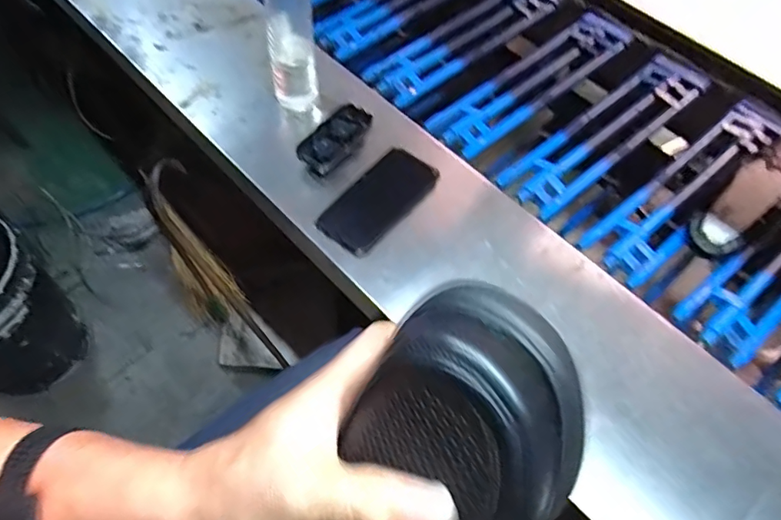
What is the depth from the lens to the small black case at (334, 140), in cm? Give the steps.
Edge pixels: (307, 170), (371, 114)
Real size across the line of sight ≈ 11.3 cm
Apparent size = √((371 − 307)² + (170 − 114)²) = 85 px
Focal length ≈ 510 px
Depth = focal length × real size / apparent size = 510 × 11.3 / 85 = 67.8 cm
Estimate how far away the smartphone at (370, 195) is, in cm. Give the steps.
Edge pixels: (335, 242), (422, 161)
Real size across the line of sight ≈ 15.0 cm
Apparent size = √((422 − 335)² + (242 − 161)²) = 119 px
Depth = focal length × real size / apparent size = 510 × 15.0 / 119 = 64.3 cm
